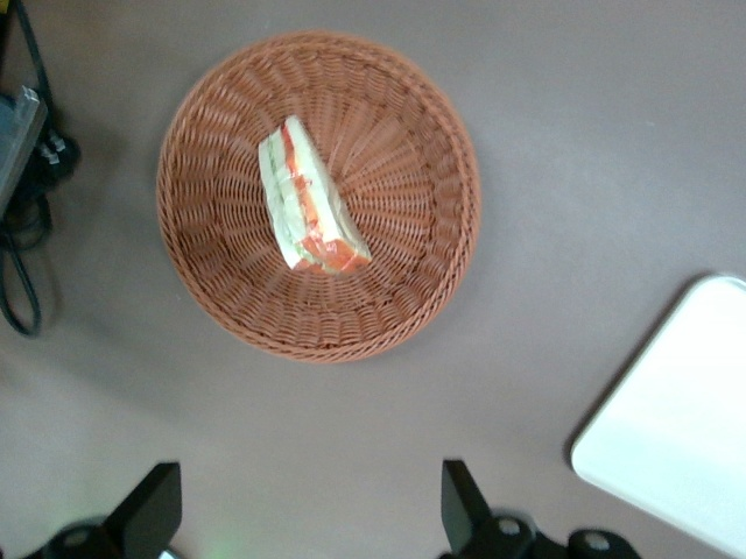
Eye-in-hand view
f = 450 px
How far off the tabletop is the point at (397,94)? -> 41 mm
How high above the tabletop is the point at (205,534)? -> 0 mm
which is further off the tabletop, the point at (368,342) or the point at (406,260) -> the point at (368,342)
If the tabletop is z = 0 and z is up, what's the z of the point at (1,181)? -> 80 mm
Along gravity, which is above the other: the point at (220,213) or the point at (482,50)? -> the point at (220,213)
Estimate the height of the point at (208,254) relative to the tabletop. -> 35 mm
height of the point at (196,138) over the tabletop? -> 43 mm
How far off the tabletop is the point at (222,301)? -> 47 mm
